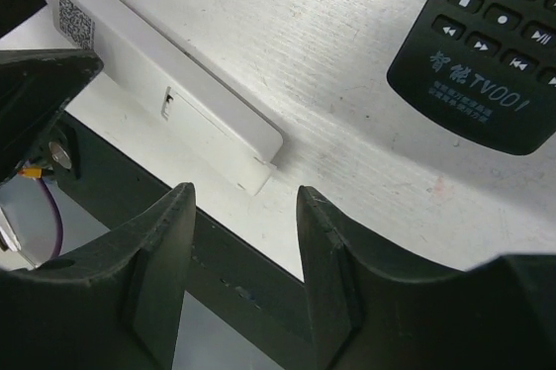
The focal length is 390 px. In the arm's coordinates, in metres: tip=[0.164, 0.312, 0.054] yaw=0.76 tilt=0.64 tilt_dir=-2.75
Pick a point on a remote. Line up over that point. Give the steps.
Remote: pixel (482, 64)
Going straight down, the gripper lands at: (308, 128)
Offset right in the picture ~ 0.060 m
Offset up in the picture ~ 0.060 m
Picture right, in the arm's axes = (cos(yaw), sin(yaw)) = (cos(0.76), sin(0.76)) = (0.725, 0.689)
Picture up, in the arm's axes = (-sin(yaw), cos(yaw)) = (-0.689, 0.725)
Move = offset right * picture right + offset up * picture up = 0.060 * (0.725, 0.689) + 0.060 * (-0.689, 0.725) = (0.002, 0.085) m
Goal = tip + move = (0.164, 0.312) + (0.002, 0.085) = (0.166, 0.397) m
Length of the move = sqrt(0.002**2 + 0.085**2) = 0.085 m
Already lined up (within 0.02 m)? 0.085 >= 0.02, so no
